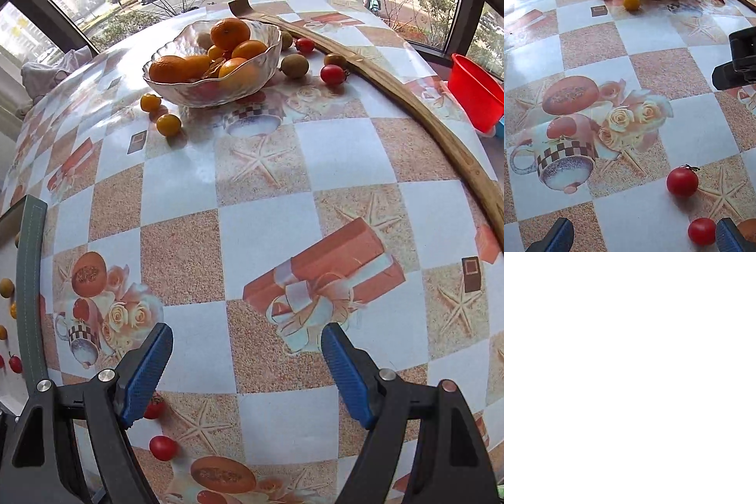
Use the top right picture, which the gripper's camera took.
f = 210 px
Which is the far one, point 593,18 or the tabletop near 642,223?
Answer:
Point 593,18.
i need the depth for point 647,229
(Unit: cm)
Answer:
14.3 centimetres.
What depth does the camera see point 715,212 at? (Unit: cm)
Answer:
14.9 centimetres.
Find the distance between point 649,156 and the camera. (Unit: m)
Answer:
0.168 metres.
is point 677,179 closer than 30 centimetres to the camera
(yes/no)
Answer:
Yes.
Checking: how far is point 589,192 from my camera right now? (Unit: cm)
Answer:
15.5 centimetres.
